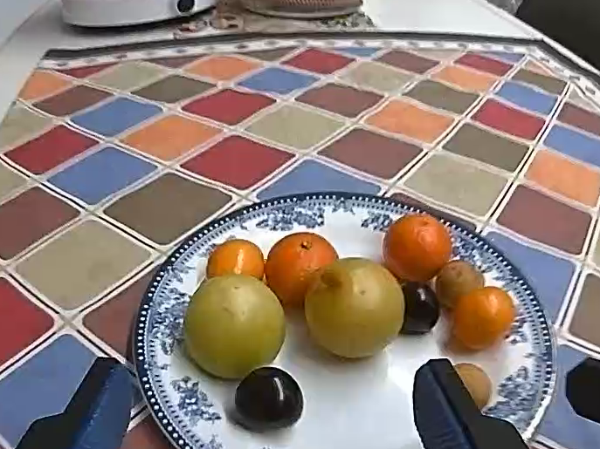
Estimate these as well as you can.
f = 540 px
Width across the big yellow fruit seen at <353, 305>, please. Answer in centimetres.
5 centimeters
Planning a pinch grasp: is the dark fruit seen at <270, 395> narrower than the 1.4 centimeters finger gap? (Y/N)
N
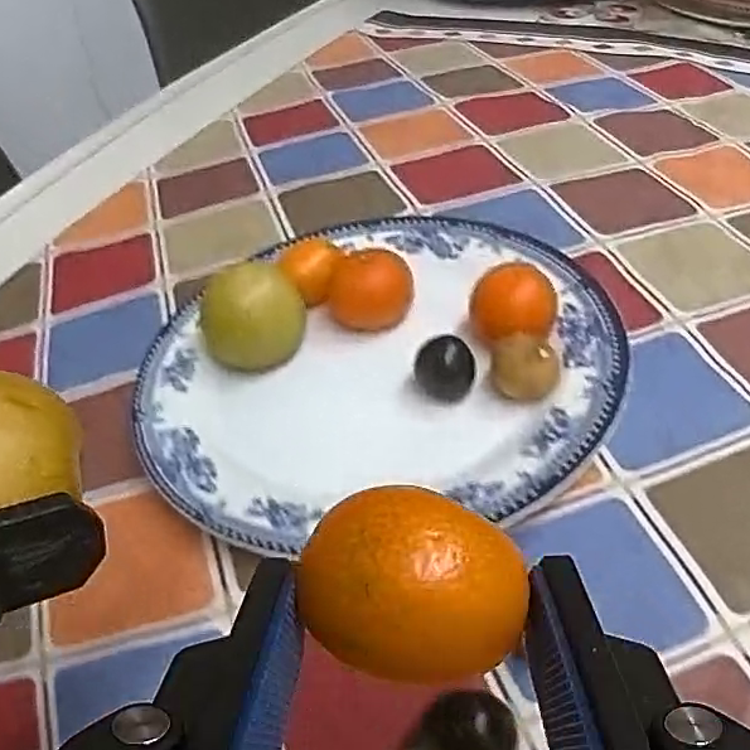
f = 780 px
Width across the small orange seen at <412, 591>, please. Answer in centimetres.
3 centimeters
